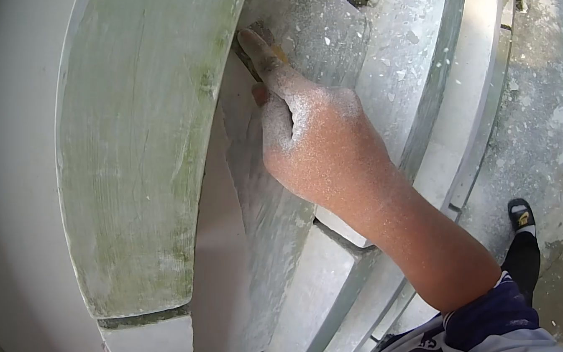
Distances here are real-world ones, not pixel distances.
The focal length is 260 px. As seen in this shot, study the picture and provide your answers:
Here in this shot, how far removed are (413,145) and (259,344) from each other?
1.413ft

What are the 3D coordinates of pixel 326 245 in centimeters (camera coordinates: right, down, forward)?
(5.8, 9.2, 32.6)

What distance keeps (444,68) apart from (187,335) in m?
0.381

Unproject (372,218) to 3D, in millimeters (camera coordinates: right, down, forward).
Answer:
(64, 30, 173)

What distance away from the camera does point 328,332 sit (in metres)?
0.358

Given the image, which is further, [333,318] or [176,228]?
[333,318]

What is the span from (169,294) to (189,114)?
0.114 meters

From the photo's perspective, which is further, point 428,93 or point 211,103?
point 428,93

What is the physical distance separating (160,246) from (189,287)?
4.2 cm

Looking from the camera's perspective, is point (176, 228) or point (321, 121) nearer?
point (176, 228)

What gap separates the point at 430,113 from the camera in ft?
0.847

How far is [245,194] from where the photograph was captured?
26.0 cm

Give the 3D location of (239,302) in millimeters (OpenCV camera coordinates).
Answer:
(-61, 176, 324)

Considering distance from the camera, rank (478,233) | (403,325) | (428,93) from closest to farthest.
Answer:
(428,93)
(478,233)
(403,325)

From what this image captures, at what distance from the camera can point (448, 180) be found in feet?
1.417

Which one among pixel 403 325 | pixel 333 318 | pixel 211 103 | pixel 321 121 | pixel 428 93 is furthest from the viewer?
pixel 403 325

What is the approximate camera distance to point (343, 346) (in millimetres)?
618

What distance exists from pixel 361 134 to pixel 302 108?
4.4cm

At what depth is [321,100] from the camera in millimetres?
157

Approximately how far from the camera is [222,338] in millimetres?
334

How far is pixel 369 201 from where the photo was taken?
0.554ft

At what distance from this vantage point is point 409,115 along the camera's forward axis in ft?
0.786

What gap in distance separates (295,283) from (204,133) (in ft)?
1.047
